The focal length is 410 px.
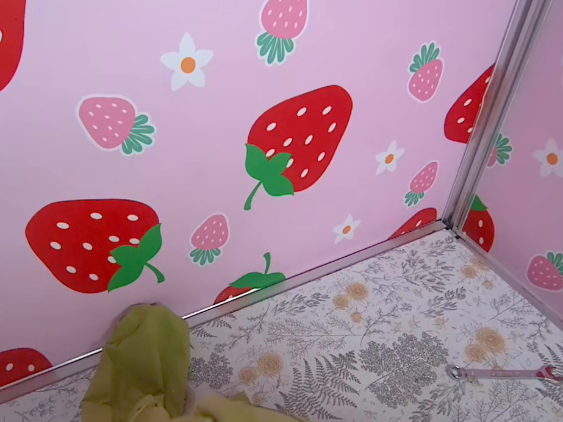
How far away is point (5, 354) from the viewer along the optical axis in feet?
1.939

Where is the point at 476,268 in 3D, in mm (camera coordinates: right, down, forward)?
(366, 104, 823)

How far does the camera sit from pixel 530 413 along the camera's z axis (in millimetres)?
622

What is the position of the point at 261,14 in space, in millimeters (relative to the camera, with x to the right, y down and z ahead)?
(-28, -223, 503)

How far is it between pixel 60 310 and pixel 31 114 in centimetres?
29.8

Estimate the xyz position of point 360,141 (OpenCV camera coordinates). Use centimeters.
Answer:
(12.6, -10.7, 70.2)

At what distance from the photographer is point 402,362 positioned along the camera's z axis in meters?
0.669

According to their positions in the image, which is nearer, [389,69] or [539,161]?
[389,69]

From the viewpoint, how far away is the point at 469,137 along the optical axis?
32.76 inches

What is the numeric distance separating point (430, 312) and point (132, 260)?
1.689 ft

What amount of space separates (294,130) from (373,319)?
1.105ft

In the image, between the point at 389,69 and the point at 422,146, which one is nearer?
the point at 389,69

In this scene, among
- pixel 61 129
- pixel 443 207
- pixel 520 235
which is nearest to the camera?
pixel 61 129

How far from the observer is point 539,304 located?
765 mm

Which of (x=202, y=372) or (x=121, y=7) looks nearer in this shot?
(x=121, y=7)

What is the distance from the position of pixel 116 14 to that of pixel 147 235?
29.1cm

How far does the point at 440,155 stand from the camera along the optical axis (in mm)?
823

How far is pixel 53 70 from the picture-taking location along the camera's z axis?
424 millimetres

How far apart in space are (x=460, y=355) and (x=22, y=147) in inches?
27.28

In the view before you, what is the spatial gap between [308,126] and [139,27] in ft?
0.921

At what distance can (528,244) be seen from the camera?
81.9cm

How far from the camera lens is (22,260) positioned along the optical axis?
1.722ft

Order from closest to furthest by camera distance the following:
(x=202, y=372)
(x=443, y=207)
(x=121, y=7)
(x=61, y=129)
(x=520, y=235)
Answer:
(x=121, y=7), (x=61, y=129), (x=202, y=372), (x=520, y=235), (x=443, y=207)
